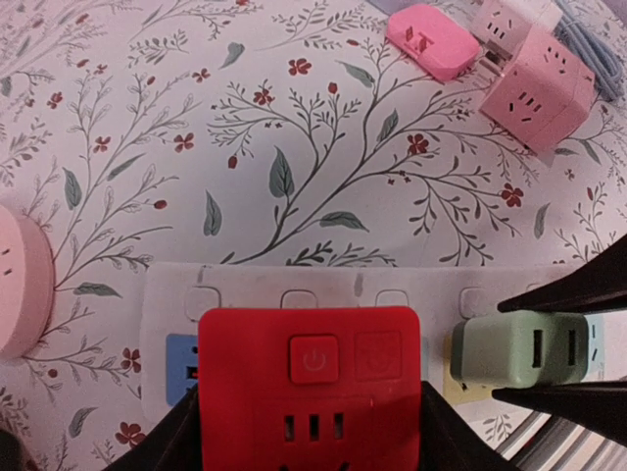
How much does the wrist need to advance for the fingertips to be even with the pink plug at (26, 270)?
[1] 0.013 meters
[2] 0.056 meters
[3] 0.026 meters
2
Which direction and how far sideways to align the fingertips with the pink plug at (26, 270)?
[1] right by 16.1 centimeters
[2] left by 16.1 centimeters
2
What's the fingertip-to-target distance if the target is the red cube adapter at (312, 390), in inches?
0.7 inches
